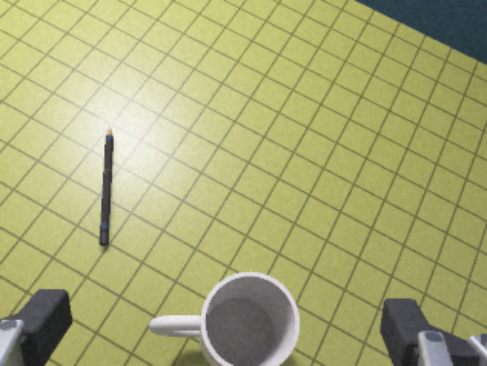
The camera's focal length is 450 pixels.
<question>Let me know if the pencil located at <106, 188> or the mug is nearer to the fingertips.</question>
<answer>the mug</answer>
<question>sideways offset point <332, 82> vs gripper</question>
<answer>right 8.8 centimetres</answer>
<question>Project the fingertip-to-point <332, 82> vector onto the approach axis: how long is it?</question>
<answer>38.0 centimetres</answer>
